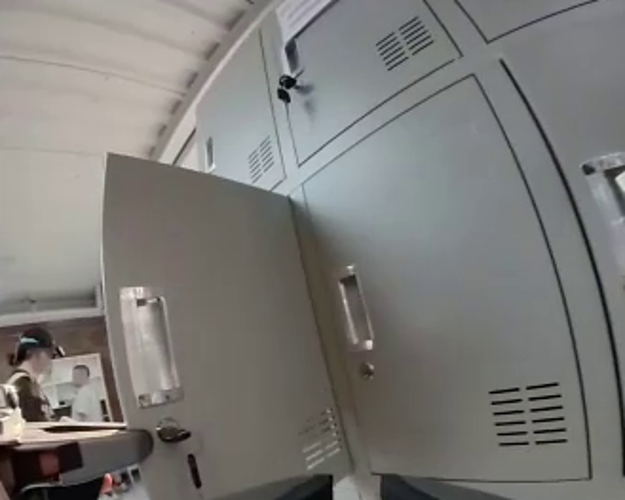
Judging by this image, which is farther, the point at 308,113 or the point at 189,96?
the point at 189,96

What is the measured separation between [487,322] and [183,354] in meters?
0.296

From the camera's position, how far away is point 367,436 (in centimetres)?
30.4

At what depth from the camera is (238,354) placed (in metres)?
0.302

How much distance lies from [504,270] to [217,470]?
0.337 m

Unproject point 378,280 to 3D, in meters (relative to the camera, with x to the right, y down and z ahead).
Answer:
(0.075, 0.033, 0.322)

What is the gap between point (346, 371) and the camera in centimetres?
33.9

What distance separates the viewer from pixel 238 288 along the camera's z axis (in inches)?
13.29

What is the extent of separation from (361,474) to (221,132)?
705 mm

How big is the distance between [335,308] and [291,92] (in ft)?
1.193

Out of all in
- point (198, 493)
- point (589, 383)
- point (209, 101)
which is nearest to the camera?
point (589, 383)

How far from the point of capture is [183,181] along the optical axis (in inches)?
13.57

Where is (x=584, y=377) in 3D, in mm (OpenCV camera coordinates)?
(225, 93, 157)

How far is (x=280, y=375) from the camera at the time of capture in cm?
32.1

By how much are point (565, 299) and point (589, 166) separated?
117mm

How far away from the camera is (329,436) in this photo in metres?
0.321

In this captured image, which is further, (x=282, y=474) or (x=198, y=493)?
(x=282, y=474)

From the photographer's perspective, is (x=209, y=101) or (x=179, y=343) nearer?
(x=179, y=343)

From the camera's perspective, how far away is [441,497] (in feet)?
0.195

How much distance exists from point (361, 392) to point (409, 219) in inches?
8.46

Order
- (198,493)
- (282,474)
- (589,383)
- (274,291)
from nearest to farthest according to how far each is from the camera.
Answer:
(589,383) < (198,493) < (282,474) < (274,291)

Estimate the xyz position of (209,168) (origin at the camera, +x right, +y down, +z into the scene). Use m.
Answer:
(-0.231, -0.188, 0.666)

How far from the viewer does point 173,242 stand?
0.310 metres
